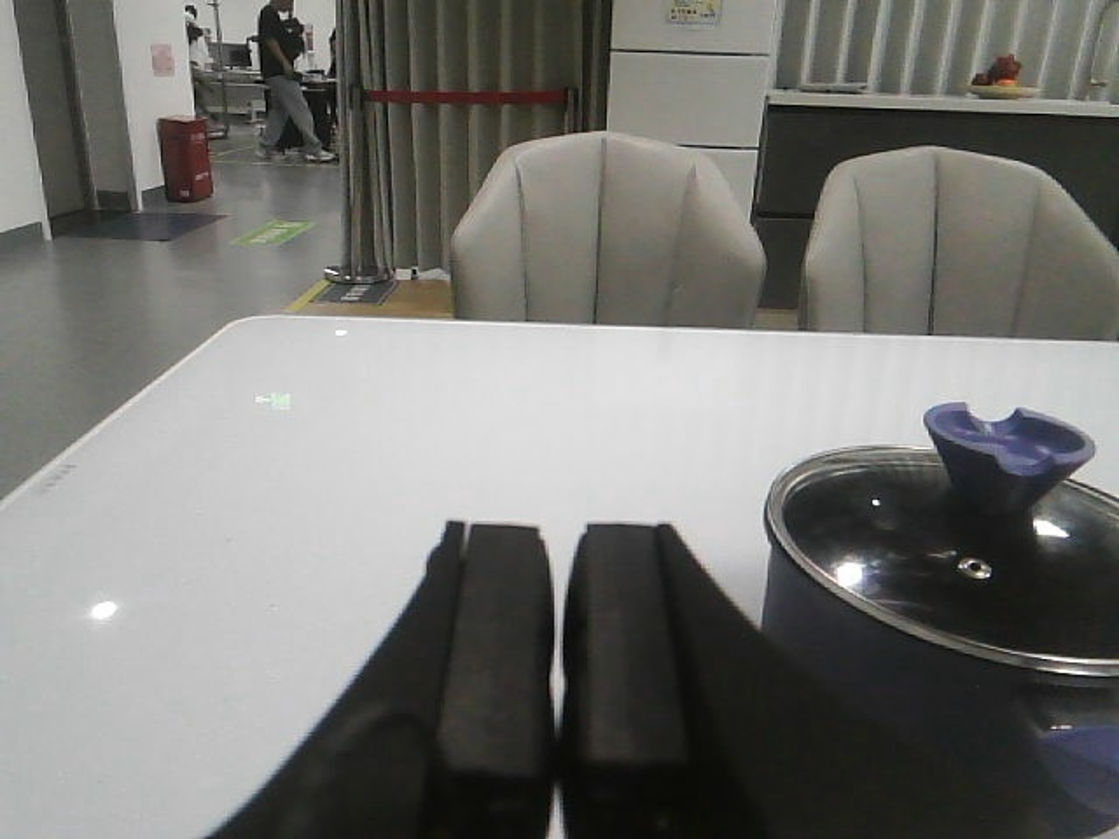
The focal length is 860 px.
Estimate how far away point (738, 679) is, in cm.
8.1
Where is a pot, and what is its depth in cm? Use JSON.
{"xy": [957, 665], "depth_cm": 28.8}
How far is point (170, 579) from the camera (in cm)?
46.1
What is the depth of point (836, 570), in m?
0.33
